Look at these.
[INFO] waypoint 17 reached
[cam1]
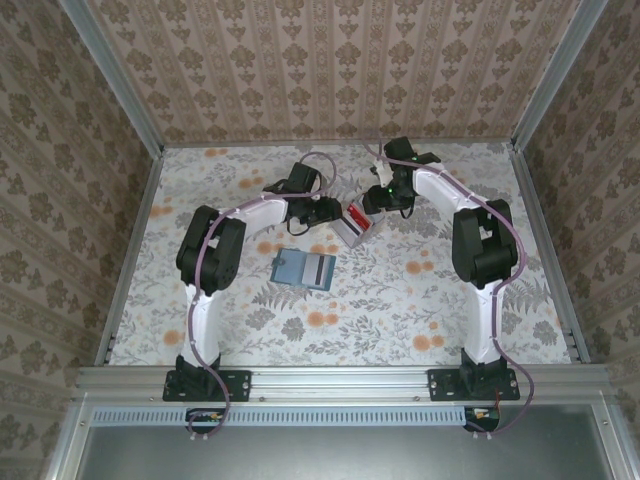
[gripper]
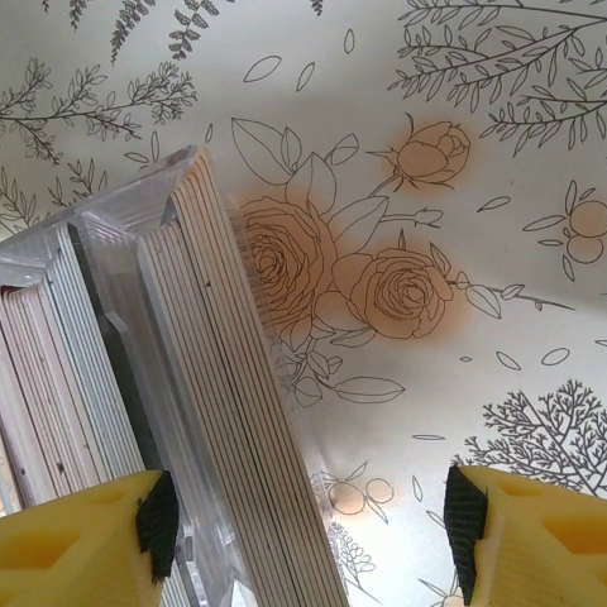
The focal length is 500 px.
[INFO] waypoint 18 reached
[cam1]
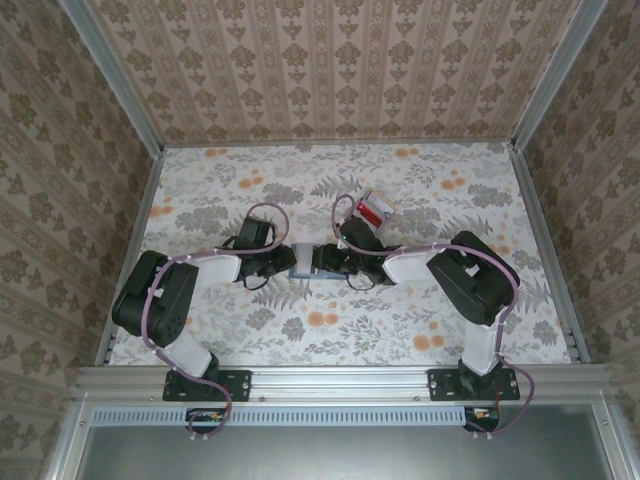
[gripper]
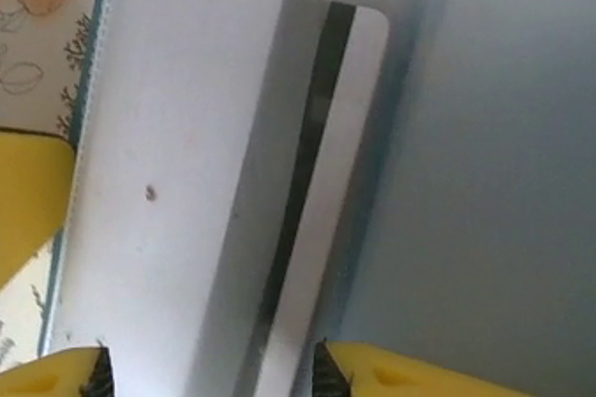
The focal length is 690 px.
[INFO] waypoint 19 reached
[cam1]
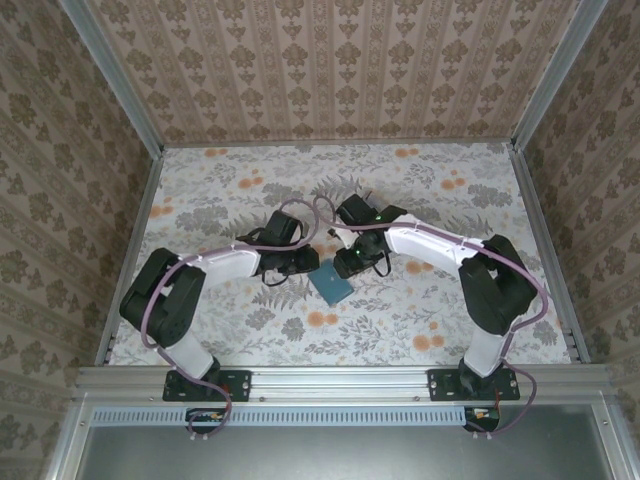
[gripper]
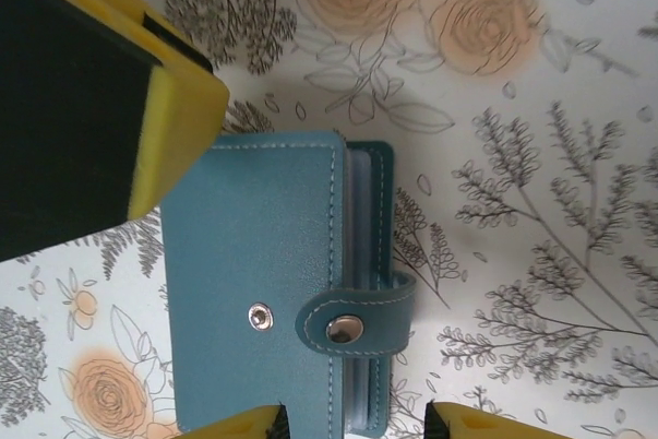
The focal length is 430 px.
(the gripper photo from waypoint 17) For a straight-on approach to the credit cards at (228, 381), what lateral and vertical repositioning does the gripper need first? left: 17 mm, then up: 15 mm
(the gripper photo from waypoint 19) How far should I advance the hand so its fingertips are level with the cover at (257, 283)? 41 mm
